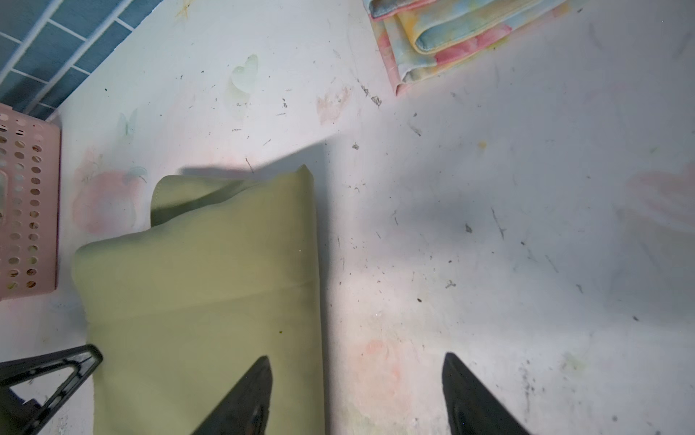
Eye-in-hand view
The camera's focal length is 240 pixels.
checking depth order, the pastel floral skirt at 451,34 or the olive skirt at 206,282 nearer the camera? the pastel floral skirt
